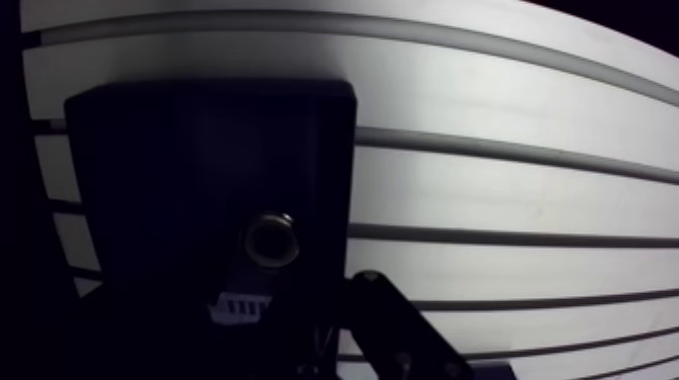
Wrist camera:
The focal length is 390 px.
Point x=199, y=70 has a depth from the camera of 6 inches.
Point x=126, y=82 has a depth from the camera of 6 inches.
Point x=246, y=90 has a depth from the camera of 6 inches.
